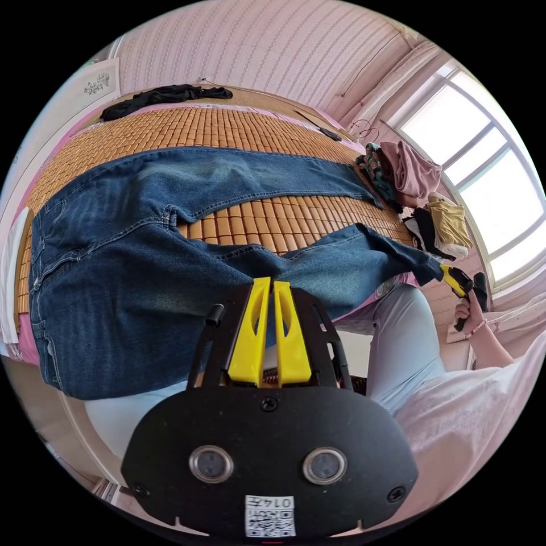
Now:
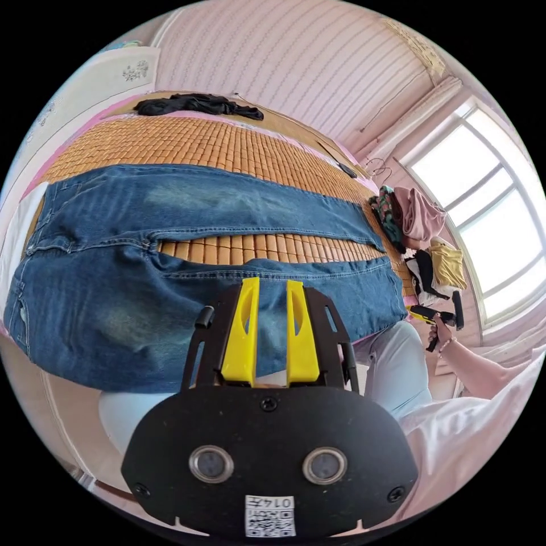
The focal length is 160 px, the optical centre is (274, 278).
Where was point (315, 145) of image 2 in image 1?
[292, 113]
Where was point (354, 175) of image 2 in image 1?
[338, 138]
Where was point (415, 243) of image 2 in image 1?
[411, 200]
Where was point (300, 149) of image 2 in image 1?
[273, 118]
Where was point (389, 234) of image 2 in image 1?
[382, 193]
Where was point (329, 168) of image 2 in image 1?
[307, 132]
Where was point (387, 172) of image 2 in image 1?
[374, 133]
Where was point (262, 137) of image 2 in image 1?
[229, 113]
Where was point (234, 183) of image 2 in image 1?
[193, 157]
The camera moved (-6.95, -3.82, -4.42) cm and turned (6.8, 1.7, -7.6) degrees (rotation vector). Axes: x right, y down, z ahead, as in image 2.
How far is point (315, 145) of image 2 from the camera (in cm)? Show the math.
In image 1: (292, 113)
Lens distortion: too large to triangulate
Depth ≈ 102.5 cm
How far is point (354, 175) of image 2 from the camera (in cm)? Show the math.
In image 1: (338, 138)
Lens distortion: too large to triangulate
Depth ≈ 104.1 cm
